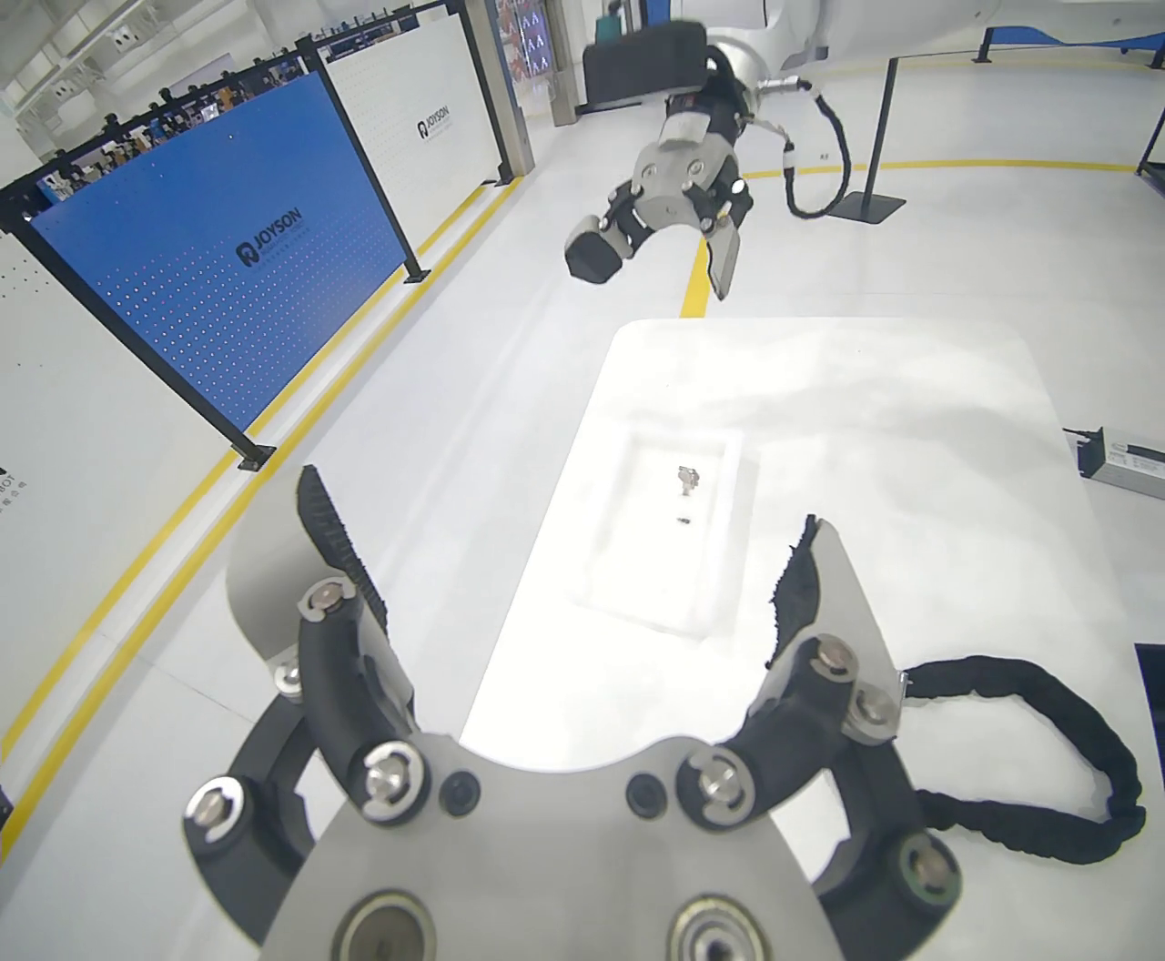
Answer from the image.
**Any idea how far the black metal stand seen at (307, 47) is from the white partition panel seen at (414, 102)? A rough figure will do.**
A string stretched from the black metal stand seen at (307, 47) to the white partition panel seen at (414, 102) would measure 30 inches.

